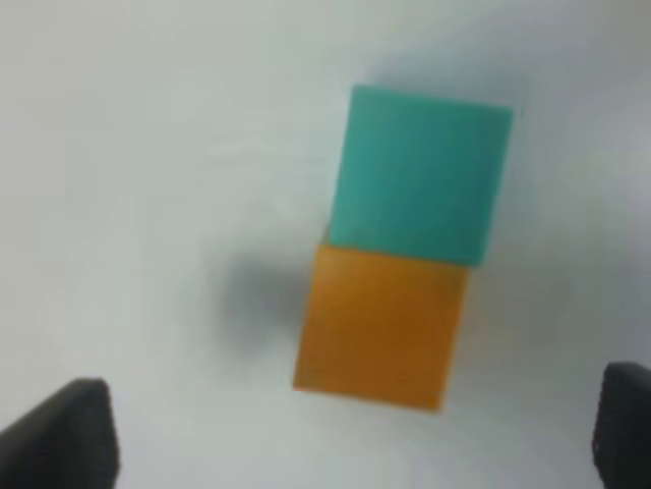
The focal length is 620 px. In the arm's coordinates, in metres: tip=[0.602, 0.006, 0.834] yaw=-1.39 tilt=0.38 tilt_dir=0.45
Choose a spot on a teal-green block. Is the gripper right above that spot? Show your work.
Teal-green block: at (423, 160)
Spot straight below the gripper: (347, 360)
Error right in the picture ≈ 0.018 m
Error up in the picture ≈ 0.049 m
Picture right, in the arm's axes = (cos(yaw), sin(yaw)) = (cos(-1.39), sin(-1.39)) = (0.180, -0.984)
Picture up, in the arm's axes = (-sin(yaw), cos(yaw)) = (0.984, 0.180)
Move = error right × picture right + error up × picture up = 0.018 × (0.180, -0.984) + 0.049 × (0.984, 0.180) = (0.051, -0.009) m
Goal = tip + move = (0.602, 0.006) + (0.051, -0.009) = (0.653, -0.003) m
Length of the move = √(0.051² + (-0.009)²) = 0.052 m
Lined up (within 0.02 m)? 0.052 ≥ 0.02, so no
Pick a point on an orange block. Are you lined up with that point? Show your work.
Orange block: at (382, 316)
Spot straight below the gripper: (347, 360)
Error right in the picture ≈ 0.009 m
Error up in the picture ≈ 0.011 m
Picture right, in the arm's axes = (cos(yaw), sin(yaw)) = (cos(-1.39), sin(-1.39)) = (0.180, -0.984)
Picture up, in the arm's axes = (-sin(yaw), cos(yaw)) = (0.984, 0.180)
Move = error right × picture right + error up × picture up = 0.009 × (0.180, -0.984) + 0.011 × (0.984, 0.180) = (0.012, -0.007) m
Goal = tip + move = (0.602, 0.006) + (0.012, -0.007) = (0.614, -0.001) m
Length of the move = √(0.012² + (-0.007)²) = 0.014 m
Lined up (within 0.02 m)? 0.014 < 0.02, so yes
